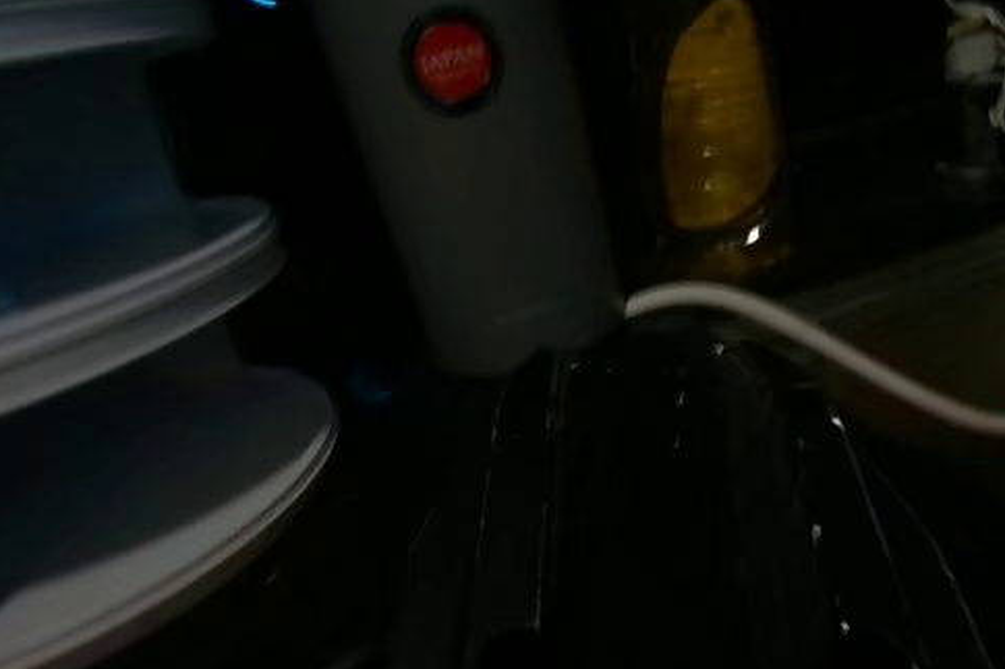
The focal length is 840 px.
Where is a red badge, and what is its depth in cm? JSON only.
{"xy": [454, 104], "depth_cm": 39.1}
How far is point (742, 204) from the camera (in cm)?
52.9
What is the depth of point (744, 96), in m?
0.514
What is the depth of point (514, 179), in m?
0.410
